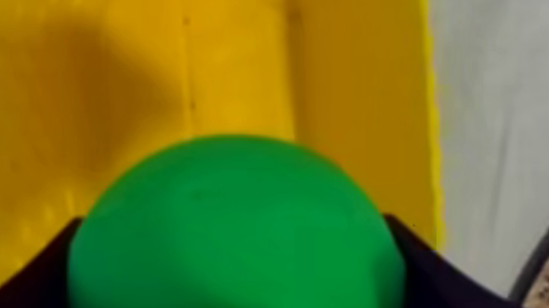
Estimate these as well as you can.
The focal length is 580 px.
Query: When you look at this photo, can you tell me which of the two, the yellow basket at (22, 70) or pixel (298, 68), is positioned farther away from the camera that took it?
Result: Pixel (298, 68)
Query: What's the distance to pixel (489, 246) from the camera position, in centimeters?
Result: 35.5 cm
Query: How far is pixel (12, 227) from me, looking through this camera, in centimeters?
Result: 22.6 cm
